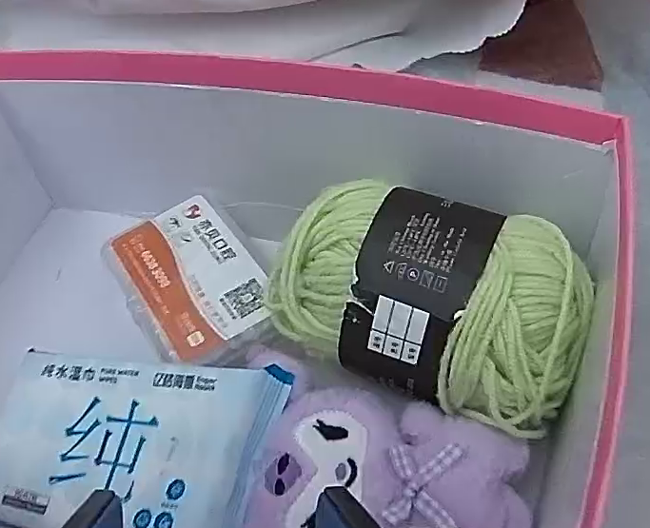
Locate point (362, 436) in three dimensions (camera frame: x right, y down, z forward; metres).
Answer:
(0.013, 0.058, 0.237)

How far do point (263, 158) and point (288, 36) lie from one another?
100 millimetres

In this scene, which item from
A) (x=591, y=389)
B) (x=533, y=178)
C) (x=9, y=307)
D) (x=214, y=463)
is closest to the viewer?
(x=591, y=389)

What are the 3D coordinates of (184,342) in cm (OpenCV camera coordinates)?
(-5.5, 3.1, 27.5)

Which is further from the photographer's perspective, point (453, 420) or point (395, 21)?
point (395, 21)

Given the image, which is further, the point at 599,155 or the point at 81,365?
the point at 81,365

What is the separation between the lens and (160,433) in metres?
0.246

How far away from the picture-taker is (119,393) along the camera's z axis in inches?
10.27

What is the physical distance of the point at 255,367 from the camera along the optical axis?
0.871 ft

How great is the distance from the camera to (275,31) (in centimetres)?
36.2

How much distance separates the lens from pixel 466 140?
256mm

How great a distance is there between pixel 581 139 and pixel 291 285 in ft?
0.385

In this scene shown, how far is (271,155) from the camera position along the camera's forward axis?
297 mm

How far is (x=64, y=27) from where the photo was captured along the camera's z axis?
344 mm

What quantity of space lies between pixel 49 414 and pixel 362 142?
16.5 cm

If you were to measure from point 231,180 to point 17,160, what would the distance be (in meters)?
0.120

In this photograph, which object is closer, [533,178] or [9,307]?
[533,178]

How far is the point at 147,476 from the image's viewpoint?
0.776 ft

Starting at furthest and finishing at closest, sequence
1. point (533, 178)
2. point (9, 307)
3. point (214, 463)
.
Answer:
point (9, 307)
point (533, 178)
point (214, 463)

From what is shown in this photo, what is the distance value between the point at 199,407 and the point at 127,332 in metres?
0.088

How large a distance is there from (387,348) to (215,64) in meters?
0.127

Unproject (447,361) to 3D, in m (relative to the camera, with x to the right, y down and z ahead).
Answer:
(0.042, 0.032, 0.235)

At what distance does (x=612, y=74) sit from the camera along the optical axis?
1.136 ft
